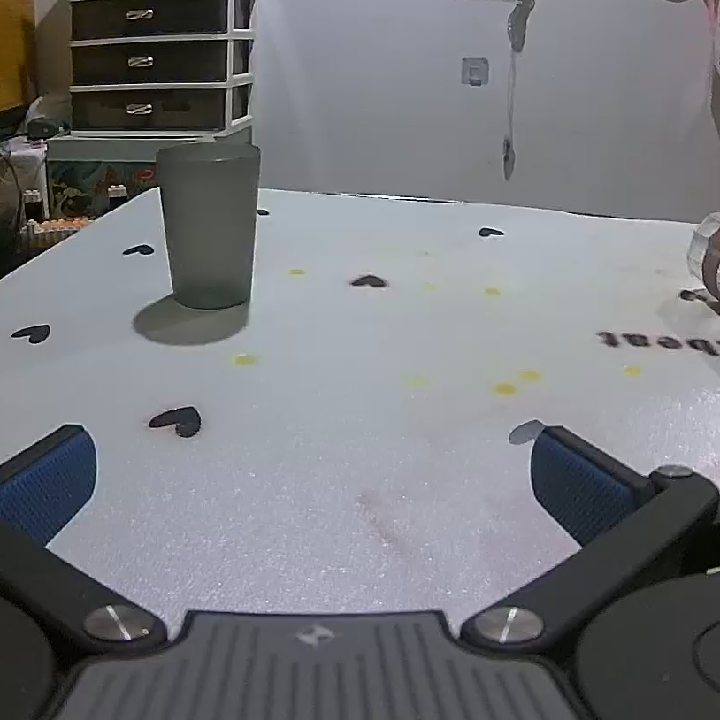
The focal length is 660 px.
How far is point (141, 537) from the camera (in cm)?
26.0
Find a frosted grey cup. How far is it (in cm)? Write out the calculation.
Position in the image: (204, 180)
Opposite edges: (164, 225), (255, 225)
Size in pixels = 255 - 164 = 91 px
True size ~ 6.5 cm
Depth = focal length * true size / size in pixels = 660 * 6.5 / 91 = 47.1 cm
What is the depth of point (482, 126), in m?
1.32
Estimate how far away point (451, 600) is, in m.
0.23
